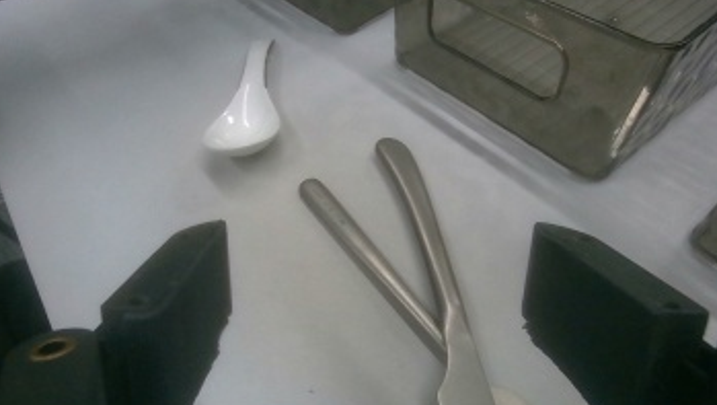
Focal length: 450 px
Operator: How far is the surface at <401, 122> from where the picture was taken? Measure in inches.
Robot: 10.5
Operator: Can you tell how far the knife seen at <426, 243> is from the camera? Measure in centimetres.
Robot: 20.7
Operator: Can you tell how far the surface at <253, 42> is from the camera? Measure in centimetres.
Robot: 31.6
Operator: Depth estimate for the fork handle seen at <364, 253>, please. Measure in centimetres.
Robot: 20.8
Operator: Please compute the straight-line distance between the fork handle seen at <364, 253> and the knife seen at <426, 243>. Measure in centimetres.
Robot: 2.9
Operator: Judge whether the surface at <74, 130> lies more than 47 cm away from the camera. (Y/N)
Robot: N
